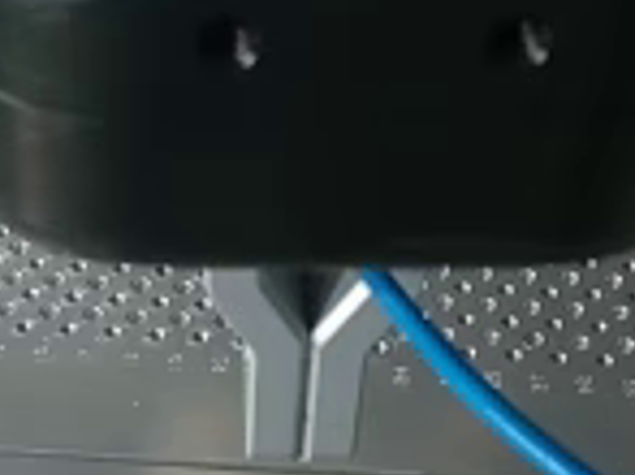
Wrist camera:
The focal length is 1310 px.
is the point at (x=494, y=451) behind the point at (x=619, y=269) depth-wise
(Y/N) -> N
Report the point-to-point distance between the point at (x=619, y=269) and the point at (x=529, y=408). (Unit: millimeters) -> 101
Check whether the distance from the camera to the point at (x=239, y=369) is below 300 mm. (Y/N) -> N
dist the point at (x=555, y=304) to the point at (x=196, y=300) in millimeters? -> 165
